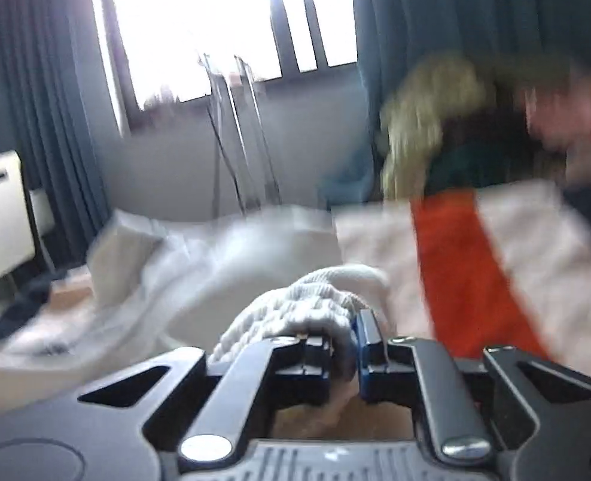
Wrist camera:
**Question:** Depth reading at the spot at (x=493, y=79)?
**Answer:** 1.32 m

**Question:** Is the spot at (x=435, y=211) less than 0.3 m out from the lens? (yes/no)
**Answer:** no

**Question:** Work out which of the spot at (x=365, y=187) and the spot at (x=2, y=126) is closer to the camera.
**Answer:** the spot at (x=365, y=187)

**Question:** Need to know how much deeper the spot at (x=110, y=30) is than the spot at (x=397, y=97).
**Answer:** 0.25 m

